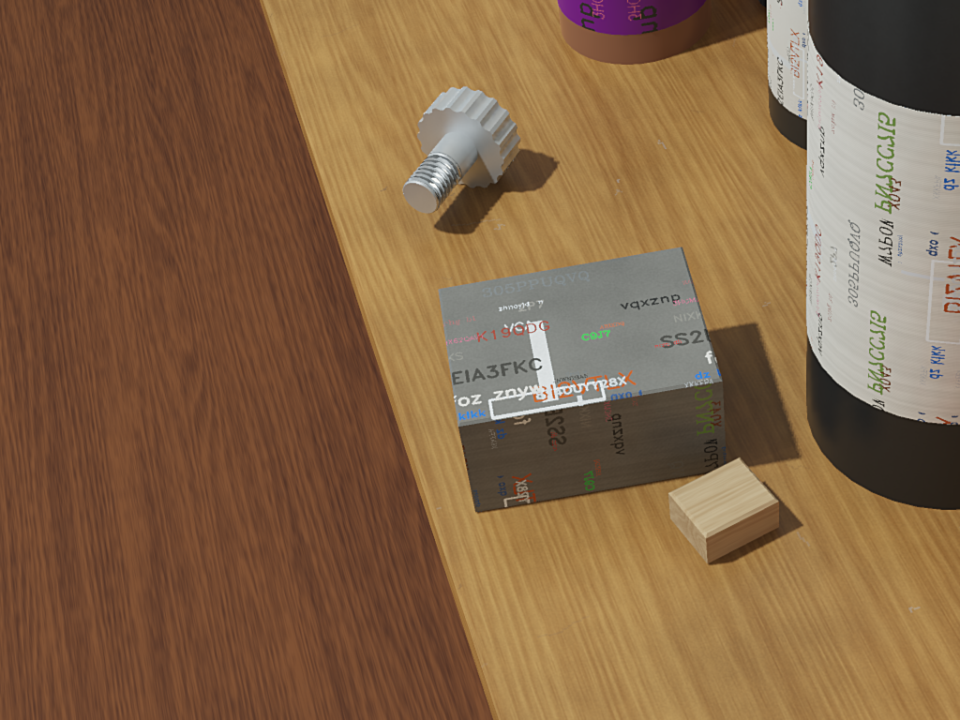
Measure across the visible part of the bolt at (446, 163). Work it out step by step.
True size: about 5.1 cm
Endpoints: (413, 206), (497, 101)
Size in the image = sqrt((497 - 413)^2 + (206 - 101)^2) = 134 px
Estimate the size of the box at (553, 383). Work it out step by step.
True size: about 8.3 cm
Endpoints: (454, 401), (714, 356)
Size in the image = sqrt((714 - 454)^2 + (401 - 356)^2) = 264 px
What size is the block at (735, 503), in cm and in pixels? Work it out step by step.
True size: about 3.0 cm
Endpoints: (682, 531), (767, 488)
Size in the image = sqrt((767 - 682)^2 + (531 - 488)^2) = 95 px
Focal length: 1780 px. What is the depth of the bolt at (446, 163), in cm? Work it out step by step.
Distance = focal length * true size / size in the image = 1780 * 5.1 / 134 = 67.7 cm
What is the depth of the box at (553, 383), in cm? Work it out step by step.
Distance = focal length * true size / size in the image = 1780 * 8.3 / 264 = 56.0 cm
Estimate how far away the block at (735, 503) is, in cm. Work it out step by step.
Distance = focal length * true size / size in the image = 1780 * 3.0 / 95 = 56.2 cm
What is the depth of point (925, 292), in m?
0.50
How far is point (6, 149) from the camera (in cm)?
213.4
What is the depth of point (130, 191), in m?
2.05
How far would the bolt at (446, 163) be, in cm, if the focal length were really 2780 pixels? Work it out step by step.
Distance = focal length * true size / size in the image = 2780 * 5.1 / 134 = 105.8 cm
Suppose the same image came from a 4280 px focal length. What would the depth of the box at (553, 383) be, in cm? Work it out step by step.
Distance = focal length * true size / size in the image = 4280 * 8.3 / 264 = 134.6 cm
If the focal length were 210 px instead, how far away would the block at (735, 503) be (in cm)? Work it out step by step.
Distance = focal length * true size / size in the image = 210 * 3.0 / 95 = 6.6 cm
